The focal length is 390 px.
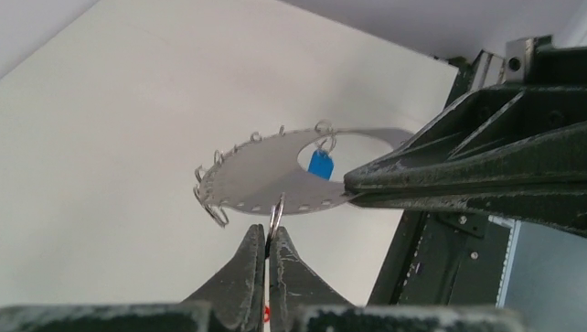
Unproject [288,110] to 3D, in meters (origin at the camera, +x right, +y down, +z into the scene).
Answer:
(-0.010, -0.095, 0.682)

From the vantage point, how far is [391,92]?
728 millimetres

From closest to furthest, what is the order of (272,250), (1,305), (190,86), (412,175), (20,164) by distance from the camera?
(272,250)
(412,175)
(1,305)
(20,164)
(190,86)

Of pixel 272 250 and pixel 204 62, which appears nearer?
pixel 272 250

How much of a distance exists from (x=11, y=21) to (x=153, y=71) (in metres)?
0.244

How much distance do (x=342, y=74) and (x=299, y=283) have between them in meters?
0.686

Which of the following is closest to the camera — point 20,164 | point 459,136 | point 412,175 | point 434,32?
point 412,175

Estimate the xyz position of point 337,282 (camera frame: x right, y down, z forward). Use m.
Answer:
(0.059, 0.156, 0.525)

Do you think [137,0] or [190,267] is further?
[137,0]

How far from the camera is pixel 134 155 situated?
602 mm

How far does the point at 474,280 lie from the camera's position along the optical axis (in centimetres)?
53.9

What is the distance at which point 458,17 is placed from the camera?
77.9 cm

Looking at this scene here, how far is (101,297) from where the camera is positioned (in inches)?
18.84

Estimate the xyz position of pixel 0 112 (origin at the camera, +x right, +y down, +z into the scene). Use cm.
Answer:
(-48.2, -8.8, 62.0)

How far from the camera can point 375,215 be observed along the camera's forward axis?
1.932ft

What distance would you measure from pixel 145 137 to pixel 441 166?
561 millimetres

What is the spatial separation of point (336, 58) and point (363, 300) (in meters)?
0.455

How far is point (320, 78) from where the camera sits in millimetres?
732

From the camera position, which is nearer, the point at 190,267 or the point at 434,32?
the point at 190,267

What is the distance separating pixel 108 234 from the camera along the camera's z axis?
1.726ft

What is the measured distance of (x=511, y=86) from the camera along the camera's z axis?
0.562 ft

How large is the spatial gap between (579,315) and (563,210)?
52.1 centimetres

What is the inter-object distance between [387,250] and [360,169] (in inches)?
16.97
